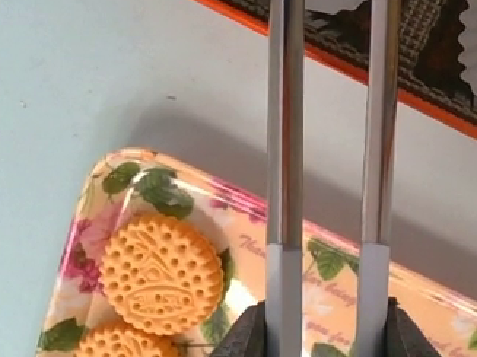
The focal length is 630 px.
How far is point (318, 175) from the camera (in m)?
0.23
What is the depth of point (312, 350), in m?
0.25
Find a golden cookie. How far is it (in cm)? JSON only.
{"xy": [162, 279], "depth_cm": 23.7}
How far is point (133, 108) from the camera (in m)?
0.23
